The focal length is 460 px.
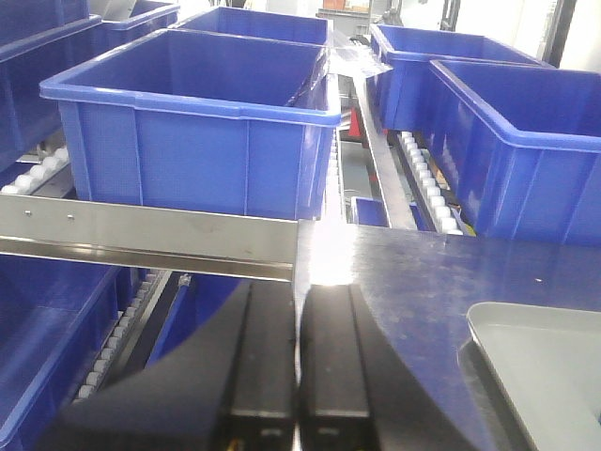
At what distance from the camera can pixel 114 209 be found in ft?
2.014

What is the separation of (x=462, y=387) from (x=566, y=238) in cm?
38.4

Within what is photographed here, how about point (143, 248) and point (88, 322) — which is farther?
point (88, 322)

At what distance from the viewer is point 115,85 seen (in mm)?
726

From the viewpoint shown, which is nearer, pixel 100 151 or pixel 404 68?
pixel 100 151

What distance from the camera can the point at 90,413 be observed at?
6.1cm

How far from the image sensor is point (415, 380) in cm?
8.7

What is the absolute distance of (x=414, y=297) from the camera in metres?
0.441

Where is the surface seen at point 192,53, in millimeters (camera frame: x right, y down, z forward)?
(-199, -318, 989)

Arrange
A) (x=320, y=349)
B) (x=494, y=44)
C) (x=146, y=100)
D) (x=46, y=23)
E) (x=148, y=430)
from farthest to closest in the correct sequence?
(x=494, y=44), (x=46, y=23), (x=146, y=100), (x=320, y=349), (x=148, y=430)

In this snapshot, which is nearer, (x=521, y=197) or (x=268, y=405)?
(x=268, y=405)

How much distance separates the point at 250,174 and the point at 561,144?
36.9 centimetres

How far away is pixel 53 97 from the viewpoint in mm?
543

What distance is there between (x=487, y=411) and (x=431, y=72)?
78.4cm

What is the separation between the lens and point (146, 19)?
114.4 centimetres

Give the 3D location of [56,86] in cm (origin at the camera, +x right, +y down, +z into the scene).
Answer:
(-26.3, -13.4, 53.8)

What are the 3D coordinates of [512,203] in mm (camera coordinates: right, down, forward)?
(287, -1, 603)

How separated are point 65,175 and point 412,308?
531mm

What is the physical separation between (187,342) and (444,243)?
507 mm

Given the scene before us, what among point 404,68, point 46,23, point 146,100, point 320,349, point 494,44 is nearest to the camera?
point 320,349

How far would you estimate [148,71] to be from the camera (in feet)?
2.839

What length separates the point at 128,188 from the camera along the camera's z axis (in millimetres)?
608

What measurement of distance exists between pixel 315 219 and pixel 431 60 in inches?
19.45
